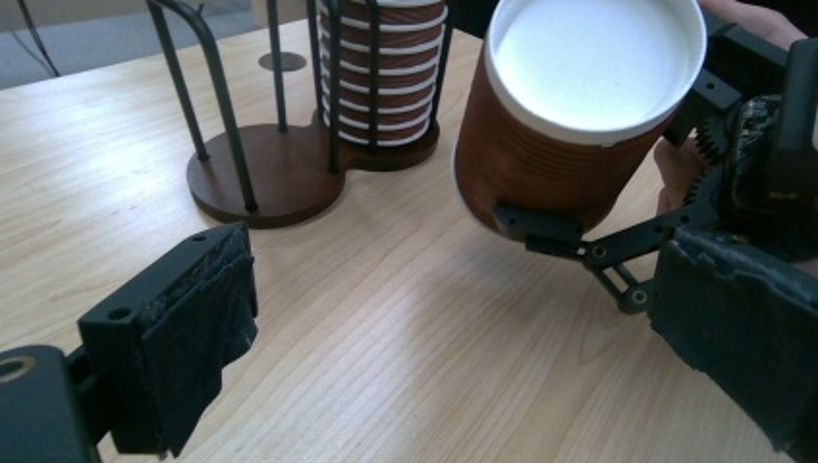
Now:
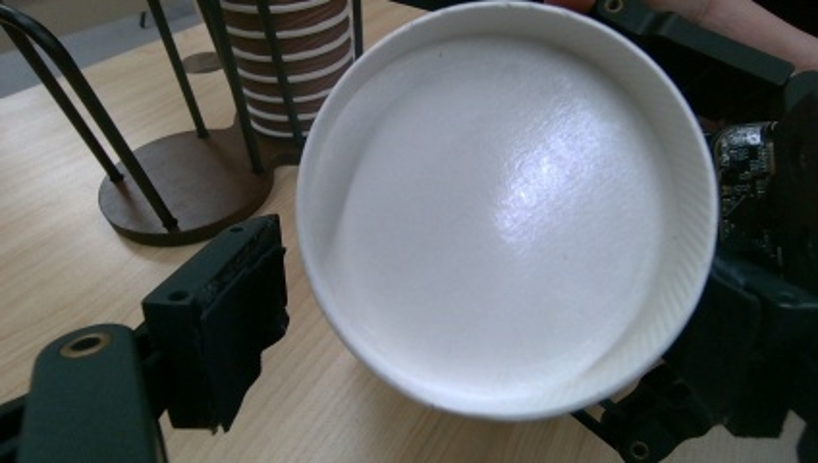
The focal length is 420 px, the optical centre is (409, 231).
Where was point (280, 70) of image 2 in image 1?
[374, 82]
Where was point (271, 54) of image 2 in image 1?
[369, 67]
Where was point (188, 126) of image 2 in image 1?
[265, 119]
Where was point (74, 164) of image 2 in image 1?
[161, 139]
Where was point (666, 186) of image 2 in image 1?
moved
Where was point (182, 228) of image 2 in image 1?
[261, 213]
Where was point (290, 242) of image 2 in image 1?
[357, 241]
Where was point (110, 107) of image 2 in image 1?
[195, 90]
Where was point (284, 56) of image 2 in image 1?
[380, 70]
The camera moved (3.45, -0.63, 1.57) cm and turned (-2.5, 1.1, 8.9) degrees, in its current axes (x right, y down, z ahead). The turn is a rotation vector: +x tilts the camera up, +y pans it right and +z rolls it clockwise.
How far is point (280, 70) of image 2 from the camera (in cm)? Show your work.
In image 1: (374, 82)
Lens distortion: small
Corrected for the turn = (374, 82) rotated by (2.5, -1.1, -8.9) degrees = (341, 69)
Shift in x = 341 - 280 = 61 px
Pixels from centre = 341 - 409 = -68 px
Depth = (focal length * move right - pixels from centre * move ahead) / shift = (420 * 3.45 - (-68) * 1.57) / 61 = (1449 - (-106.76)) / 61 = 1555.76 / 61 = 25.5 cm
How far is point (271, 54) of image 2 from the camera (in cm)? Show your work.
In image 1: (369, 67)
Lens distortion: small
Corrected for the turn = (369, 67) rotated by (2.5, -1.1, -8.9) degrees = (333, 54)
Shift in x = 333 - 271 = 62 px
Pixels from centre = 333 - 409 = -76 px
Depth = (focal length * move right - pixels from centre * move ahead) / shift = (420 * 3.45 - (-76) * 1.57) / 62 = (1449 - (-119.32)) / 62 = 1568.32 / 62 = 25.3 cm
